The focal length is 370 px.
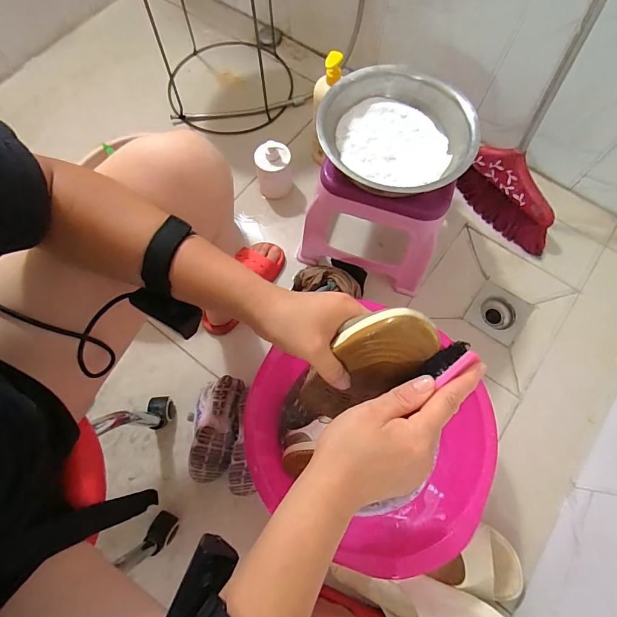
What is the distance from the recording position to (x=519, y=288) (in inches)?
34.03

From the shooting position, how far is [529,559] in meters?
0.725

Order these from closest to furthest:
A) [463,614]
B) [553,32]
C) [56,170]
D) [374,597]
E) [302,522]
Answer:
1. [302,522]
2. [56,170]
3. [463,614]
4. [374,597]
5. [553,32]

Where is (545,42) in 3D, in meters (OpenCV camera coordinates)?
(0.481, -0.540, 0.759)

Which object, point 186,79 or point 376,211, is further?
point 186,79

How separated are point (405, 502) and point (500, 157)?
0.742 metres

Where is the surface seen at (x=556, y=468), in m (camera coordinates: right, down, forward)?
(0.510, 0.329, 0.770)

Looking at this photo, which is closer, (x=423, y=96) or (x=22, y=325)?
(x=22, y=325)

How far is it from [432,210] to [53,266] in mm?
545

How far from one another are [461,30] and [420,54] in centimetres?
9.5

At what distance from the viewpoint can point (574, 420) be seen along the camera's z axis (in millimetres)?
772

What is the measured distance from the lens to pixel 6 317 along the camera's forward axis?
0.384m

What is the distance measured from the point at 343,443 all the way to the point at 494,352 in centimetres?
66.8

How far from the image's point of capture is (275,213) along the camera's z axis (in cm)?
92.9

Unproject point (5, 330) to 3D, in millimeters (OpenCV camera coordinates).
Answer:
(-310, 22, 383)

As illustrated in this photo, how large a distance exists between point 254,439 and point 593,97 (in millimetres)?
966

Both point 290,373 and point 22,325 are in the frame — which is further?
point 290,373

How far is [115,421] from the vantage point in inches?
22.70

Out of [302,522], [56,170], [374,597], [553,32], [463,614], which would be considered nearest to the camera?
[302,522]

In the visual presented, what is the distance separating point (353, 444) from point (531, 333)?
0.725 m

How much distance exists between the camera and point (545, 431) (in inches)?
31.49

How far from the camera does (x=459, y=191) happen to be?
92.9 centimetres

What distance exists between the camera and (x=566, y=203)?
925 mm
